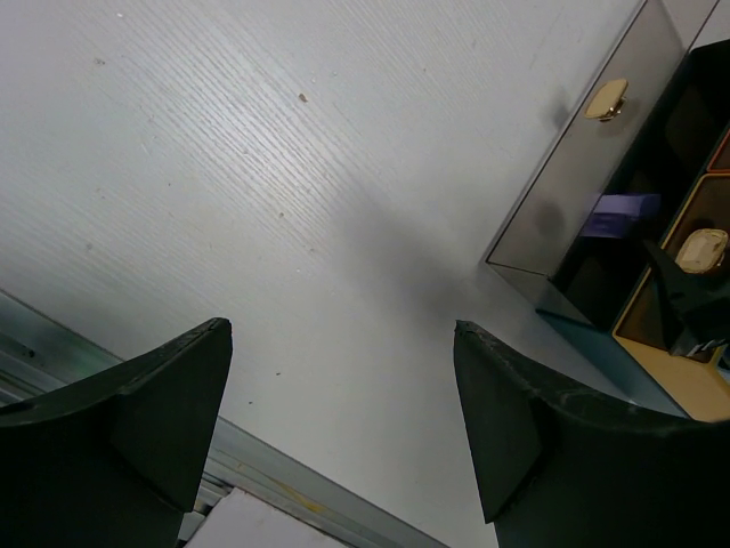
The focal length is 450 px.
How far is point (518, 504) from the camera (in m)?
0.089
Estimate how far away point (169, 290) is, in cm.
28.8
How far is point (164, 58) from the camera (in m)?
0.263
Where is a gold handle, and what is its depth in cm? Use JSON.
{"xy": [605, 107], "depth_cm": 35.9}
